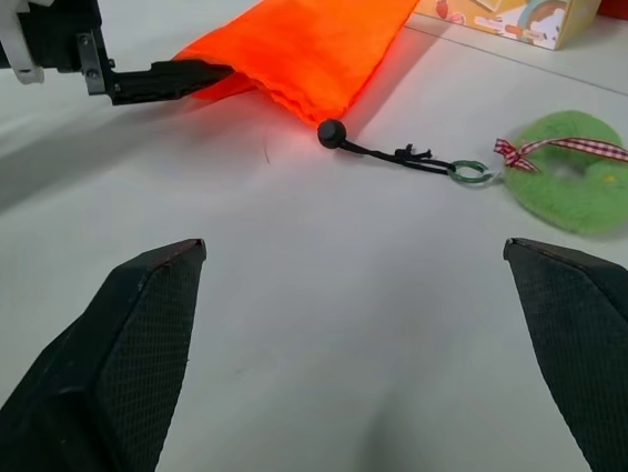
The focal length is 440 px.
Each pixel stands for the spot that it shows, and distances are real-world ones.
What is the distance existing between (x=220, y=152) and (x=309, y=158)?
0.06 m

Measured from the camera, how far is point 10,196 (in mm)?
259

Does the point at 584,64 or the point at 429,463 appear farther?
the point at 584,64

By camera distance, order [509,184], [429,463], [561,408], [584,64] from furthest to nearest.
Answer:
[584,64], [509,184], [429,463], [561,408]

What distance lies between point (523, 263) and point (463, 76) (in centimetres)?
26.1

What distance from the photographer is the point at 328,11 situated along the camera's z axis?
349 mm

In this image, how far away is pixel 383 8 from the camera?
1.111 ft

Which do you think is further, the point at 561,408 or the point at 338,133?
the point at 338,133

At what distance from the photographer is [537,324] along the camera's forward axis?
0.09m

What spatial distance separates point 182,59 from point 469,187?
0.657 ft

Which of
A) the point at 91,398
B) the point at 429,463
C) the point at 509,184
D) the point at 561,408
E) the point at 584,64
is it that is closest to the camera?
the point at 91,398

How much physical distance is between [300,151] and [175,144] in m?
0.08

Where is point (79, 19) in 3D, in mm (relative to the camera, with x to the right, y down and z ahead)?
(-122, -112, 222)

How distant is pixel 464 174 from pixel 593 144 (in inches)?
2.46

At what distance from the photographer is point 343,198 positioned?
235mm

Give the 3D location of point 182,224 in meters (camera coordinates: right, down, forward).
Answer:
(-0.069, -0.006, 0.231)

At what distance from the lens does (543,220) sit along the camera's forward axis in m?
0.21

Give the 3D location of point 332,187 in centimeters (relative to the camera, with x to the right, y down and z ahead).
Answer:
(1.0, -2.7, 24.2)

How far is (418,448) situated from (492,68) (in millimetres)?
279

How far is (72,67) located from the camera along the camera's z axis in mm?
240

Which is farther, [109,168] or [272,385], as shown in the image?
[109,168]

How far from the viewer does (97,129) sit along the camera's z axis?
0.994 ft

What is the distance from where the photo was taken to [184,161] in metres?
0.27
